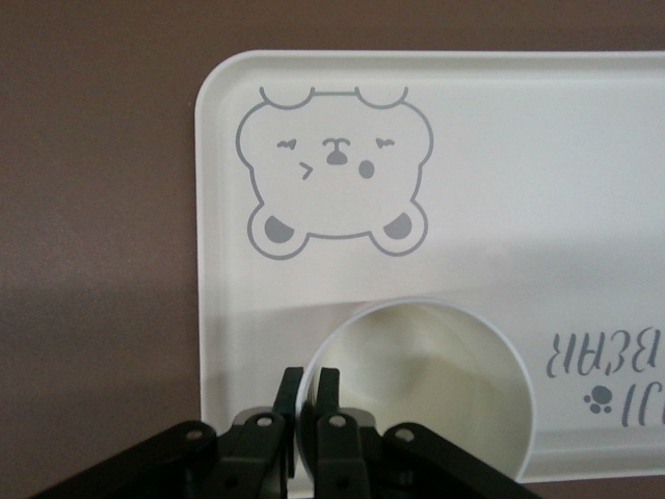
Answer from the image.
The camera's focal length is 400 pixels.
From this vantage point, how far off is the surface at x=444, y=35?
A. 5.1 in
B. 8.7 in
B
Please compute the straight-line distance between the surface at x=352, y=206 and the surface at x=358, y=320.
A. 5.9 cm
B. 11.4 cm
A
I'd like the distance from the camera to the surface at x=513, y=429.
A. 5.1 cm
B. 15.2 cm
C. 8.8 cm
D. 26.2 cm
B
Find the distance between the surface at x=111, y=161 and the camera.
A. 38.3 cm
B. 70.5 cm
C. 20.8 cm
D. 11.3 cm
C
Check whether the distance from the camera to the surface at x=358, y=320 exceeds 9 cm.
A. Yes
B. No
A
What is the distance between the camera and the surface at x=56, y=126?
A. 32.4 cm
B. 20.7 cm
B
